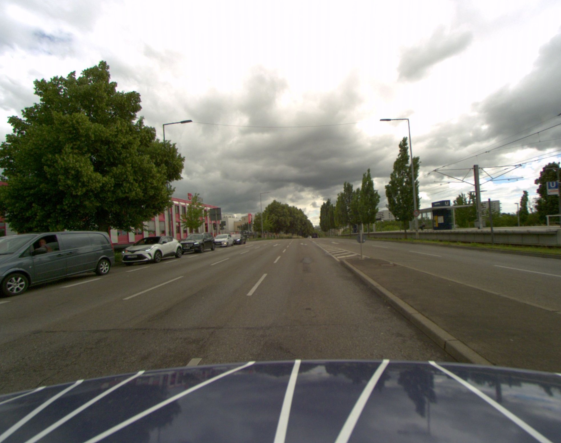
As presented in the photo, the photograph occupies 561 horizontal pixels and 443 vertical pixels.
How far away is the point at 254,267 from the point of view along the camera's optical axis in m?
11.7

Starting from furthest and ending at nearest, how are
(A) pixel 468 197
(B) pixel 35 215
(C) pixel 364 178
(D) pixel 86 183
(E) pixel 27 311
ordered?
(A) pixel 468 197 → (C) pixel 364 178 → (B) pixel 35 215 → (D) pixel 86 183 → (E) pixel 27 311

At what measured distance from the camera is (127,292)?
792 cm

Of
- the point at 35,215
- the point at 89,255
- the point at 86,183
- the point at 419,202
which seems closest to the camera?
the point at 89,255

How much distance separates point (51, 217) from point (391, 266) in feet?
53.8

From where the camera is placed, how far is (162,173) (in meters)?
17.0

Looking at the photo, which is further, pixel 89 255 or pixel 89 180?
pixel 89 180

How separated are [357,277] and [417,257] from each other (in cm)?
679

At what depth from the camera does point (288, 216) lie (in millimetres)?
77528

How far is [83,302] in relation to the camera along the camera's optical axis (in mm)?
6966

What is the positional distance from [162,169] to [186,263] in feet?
21.0

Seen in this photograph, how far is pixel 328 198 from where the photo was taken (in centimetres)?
7518

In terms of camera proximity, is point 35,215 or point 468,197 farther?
point 468,197

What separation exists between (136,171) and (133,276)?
7.04 m

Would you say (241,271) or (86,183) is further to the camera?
(86,183)

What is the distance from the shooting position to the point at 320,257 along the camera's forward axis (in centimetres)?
1476

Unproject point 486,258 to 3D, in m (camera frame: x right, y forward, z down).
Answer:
(9.45, 11.14, 1.68)

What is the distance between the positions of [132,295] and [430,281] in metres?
8.20

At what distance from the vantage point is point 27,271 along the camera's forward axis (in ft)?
27.0

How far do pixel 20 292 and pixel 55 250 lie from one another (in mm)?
1681

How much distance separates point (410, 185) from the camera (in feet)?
80.4

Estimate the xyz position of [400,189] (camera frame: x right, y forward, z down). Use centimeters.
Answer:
(1198, 2487, -316)

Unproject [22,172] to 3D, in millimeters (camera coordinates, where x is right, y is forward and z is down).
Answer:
(-13034, 14441, -2455)
